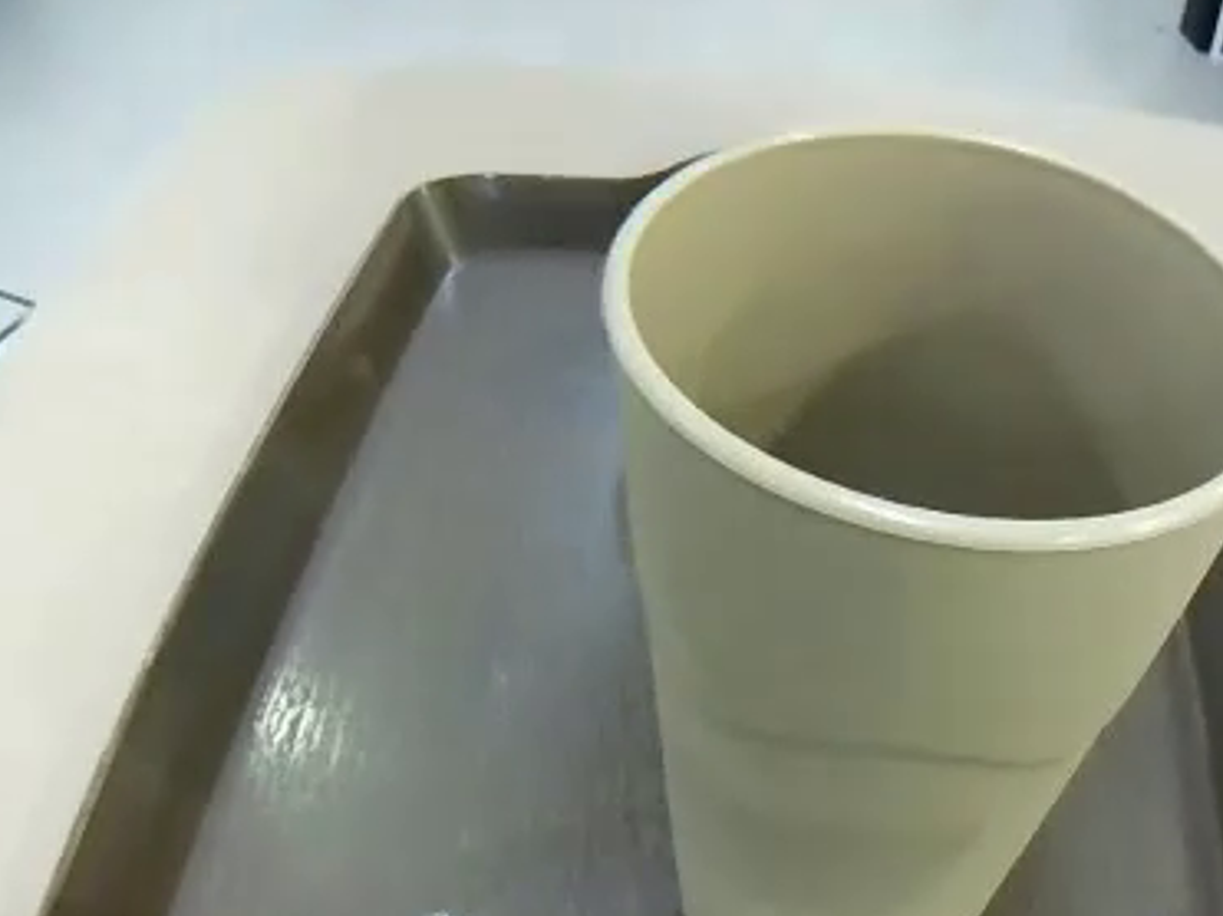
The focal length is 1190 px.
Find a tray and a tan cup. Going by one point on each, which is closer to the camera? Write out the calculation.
Tray: pixel (390, 726), depth: about 28.8 cm
Tan cup: pixel (954, 413), depth: about 20.0 cm
Comparison: 20.0 < 28.8
Closer: tan cup
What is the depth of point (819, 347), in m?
0.189
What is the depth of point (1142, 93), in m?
2.562
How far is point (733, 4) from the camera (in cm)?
273.7
